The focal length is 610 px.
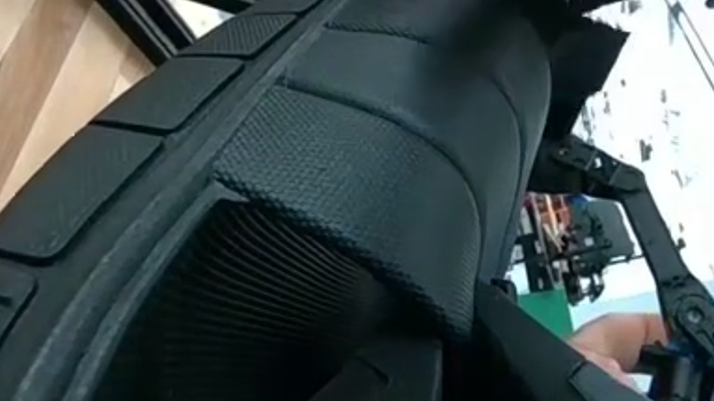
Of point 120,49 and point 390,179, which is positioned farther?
point 120,49

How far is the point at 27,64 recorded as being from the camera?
1.667 feet

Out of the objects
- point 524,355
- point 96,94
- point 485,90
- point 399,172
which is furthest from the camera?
point 96,94

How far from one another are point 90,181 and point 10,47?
1.585ft

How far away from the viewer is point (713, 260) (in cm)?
378.6

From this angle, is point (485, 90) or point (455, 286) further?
point (485, 90)

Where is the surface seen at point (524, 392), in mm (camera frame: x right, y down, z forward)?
(18, 21, 65)

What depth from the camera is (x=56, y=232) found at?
8.4 cm

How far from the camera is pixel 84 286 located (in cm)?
7.9

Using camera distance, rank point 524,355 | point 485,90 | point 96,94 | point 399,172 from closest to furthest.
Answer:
point 524,355 → point 399,172 → point 485,90 → point 96,94

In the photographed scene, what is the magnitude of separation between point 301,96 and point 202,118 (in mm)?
16

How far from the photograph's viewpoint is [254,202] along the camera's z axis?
0.090 metres

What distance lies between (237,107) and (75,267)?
35 millimetres

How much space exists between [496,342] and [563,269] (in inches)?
148.34

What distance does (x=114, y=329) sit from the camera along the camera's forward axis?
79mm

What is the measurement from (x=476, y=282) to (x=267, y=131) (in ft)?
0.135

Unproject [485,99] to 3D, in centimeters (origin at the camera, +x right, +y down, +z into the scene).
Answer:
(2.6, -2.0, 11.9)

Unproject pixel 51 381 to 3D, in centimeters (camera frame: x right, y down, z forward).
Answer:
(-3.6, 2.1, 7.3)

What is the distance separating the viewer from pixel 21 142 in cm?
48.1

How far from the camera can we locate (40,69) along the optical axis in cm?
51.9

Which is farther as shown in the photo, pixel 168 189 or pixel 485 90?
pixel 485 90

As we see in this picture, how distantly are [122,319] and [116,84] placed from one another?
0.575m

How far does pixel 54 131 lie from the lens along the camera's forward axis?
51.5 centimetres
